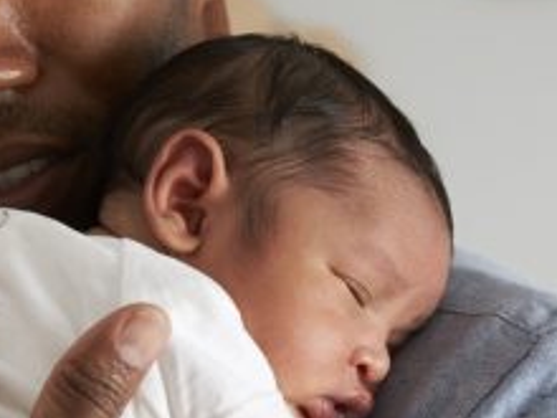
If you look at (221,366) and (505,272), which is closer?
(221,366)

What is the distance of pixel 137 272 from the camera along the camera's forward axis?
2.47 ft

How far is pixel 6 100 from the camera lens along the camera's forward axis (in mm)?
927

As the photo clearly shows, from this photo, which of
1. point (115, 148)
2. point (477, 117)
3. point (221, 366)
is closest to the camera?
point (221, 366)

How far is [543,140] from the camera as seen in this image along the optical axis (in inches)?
85.4

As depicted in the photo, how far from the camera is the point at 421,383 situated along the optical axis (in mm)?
783

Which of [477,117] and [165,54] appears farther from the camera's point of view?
[477,117]

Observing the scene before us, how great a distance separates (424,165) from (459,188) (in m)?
1.34

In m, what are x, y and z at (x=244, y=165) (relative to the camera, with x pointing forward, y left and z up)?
(0.84, 0.02, 0.02)

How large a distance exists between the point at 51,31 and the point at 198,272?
21 centimetres

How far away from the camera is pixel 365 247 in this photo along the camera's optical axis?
0.82 m

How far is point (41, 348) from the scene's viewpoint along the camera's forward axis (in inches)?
29.6

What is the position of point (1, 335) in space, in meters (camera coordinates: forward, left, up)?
(0.77, 0.13, -0.06)

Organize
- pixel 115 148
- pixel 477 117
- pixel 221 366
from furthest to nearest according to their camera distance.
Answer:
pixel 477 117 > pixel 115 148 > pixel 221 366

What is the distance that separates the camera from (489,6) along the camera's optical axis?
2.19 meters

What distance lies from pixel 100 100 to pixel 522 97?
1.29 m

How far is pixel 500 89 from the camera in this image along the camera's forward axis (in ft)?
7.16

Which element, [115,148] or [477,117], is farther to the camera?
[477,117]

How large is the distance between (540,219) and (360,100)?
1.34 m

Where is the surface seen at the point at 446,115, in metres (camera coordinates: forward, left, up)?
(2.20, -0.22, 0.12)

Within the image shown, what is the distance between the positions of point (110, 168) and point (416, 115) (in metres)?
1.34

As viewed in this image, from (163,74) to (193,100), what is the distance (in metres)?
0.03

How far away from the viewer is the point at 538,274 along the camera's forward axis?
2174 mm
